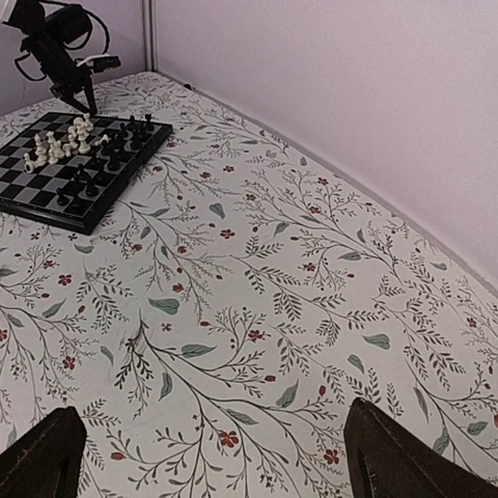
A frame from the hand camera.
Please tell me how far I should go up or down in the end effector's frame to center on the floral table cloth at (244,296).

down by 4.6 inches

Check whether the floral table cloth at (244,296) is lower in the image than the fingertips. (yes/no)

no

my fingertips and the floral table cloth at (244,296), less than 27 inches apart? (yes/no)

yes

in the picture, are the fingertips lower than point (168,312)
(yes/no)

yes

